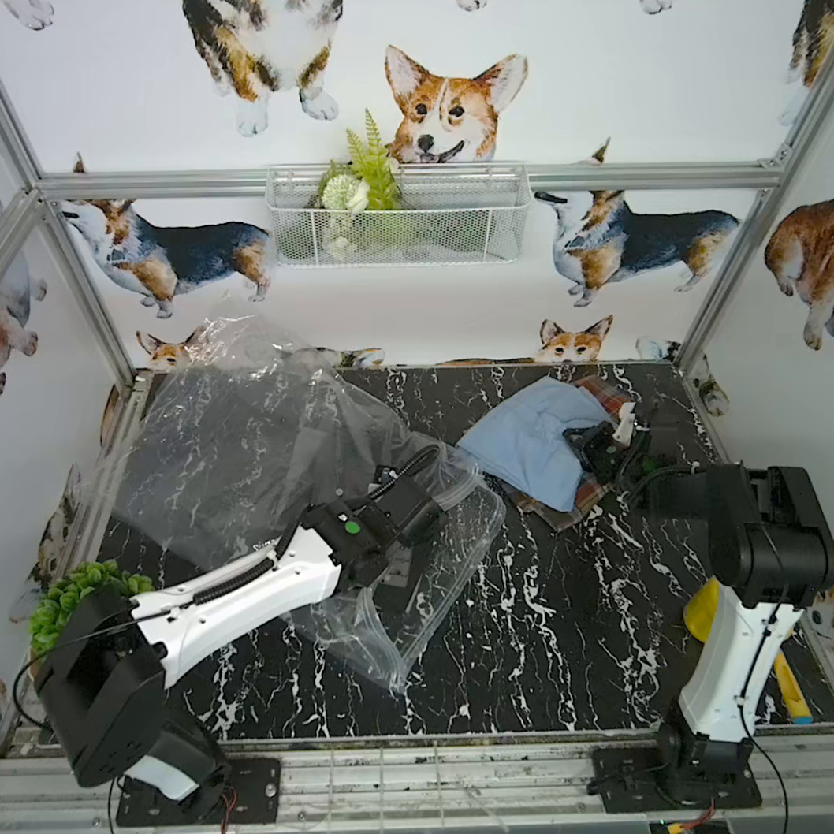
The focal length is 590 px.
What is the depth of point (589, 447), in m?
0.95
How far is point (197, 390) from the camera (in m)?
1.15
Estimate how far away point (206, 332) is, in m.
1.15
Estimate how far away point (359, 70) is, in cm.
84.5
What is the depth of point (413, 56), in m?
0.83
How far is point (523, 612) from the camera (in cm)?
90.6
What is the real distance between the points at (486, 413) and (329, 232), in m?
0.47
